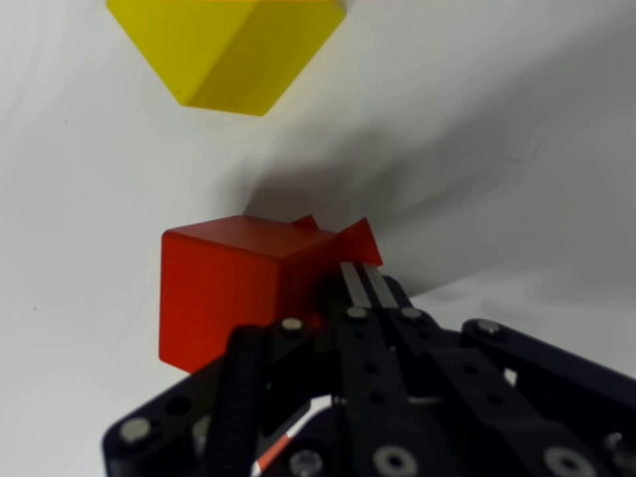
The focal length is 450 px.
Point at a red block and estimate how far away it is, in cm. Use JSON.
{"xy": [244, 264], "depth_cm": 13.8}
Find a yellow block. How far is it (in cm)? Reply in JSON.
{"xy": [226, 48], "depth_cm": 13.3}
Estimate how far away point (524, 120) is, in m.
0.138
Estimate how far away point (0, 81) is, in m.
0.278
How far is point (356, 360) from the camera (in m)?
0.098
